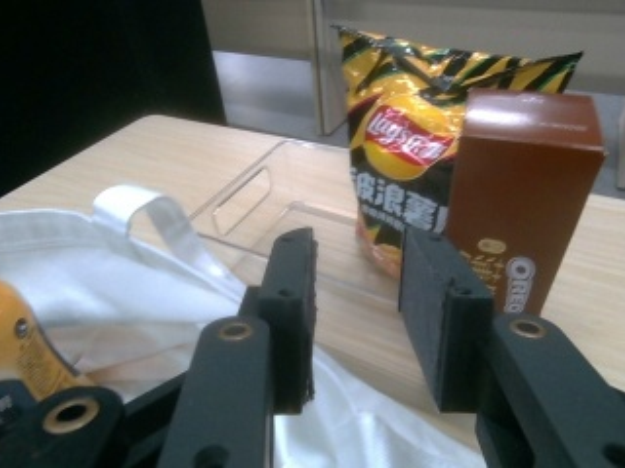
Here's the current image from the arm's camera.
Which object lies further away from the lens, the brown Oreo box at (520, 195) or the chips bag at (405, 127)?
the chips bag
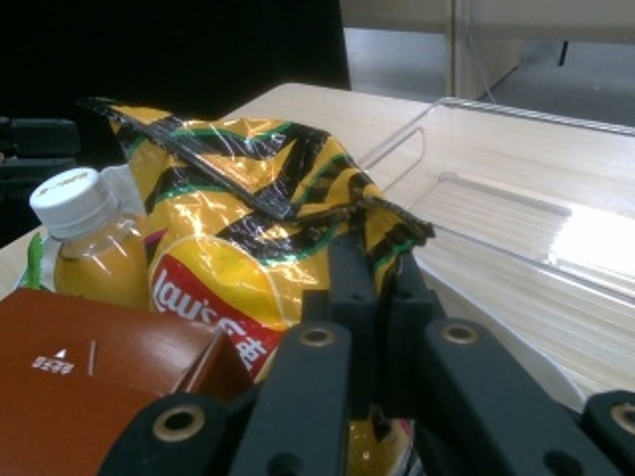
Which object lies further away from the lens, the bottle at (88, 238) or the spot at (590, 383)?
the spot at (590, 383)
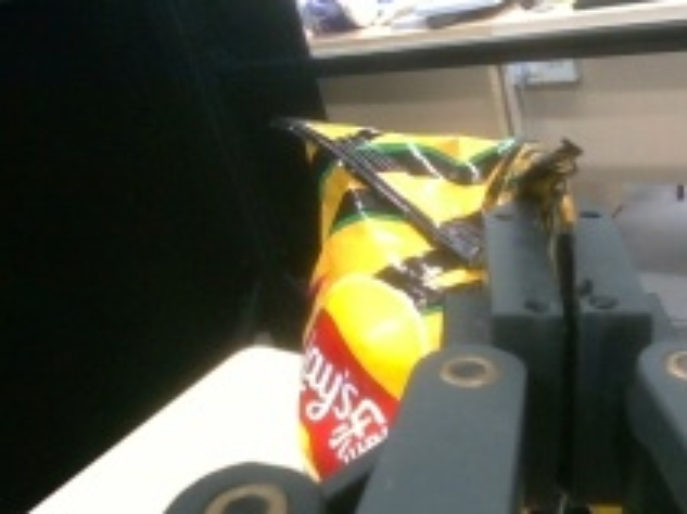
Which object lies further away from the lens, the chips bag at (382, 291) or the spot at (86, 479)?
the spot at (86, 479)
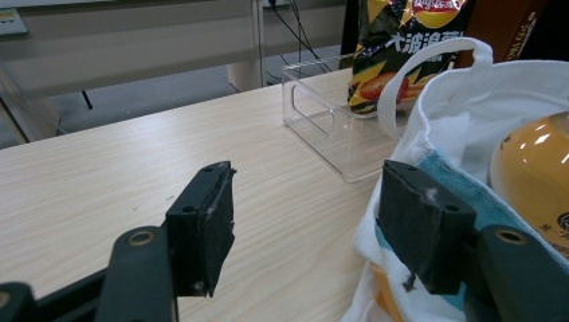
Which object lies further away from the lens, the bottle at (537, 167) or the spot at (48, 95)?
the spot at (48, 95)
